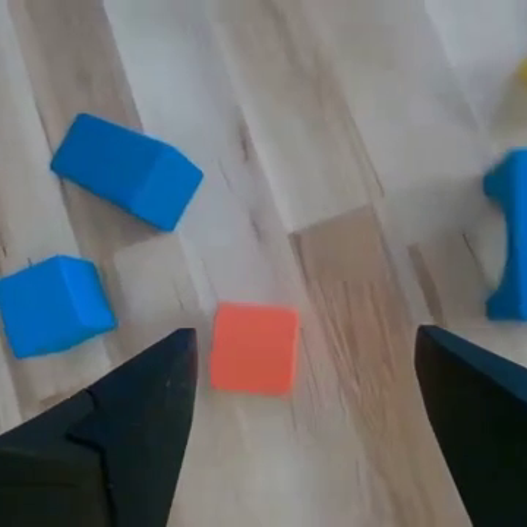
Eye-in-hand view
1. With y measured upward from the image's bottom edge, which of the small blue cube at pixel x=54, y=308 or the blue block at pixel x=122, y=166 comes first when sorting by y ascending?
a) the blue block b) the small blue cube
b
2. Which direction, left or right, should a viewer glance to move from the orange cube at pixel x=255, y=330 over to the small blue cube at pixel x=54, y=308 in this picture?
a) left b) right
a
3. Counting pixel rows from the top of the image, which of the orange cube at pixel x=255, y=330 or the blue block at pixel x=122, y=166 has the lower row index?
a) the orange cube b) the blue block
b
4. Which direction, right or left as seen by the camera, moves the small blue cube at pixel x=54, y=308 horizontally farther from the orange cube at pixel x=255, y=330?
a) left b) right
a
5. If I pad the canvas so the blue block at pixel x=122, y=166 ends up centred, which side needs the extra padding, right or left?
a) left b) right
a
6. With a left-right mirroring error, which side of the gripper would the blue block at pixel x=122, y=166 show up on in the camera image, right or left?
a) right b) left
a
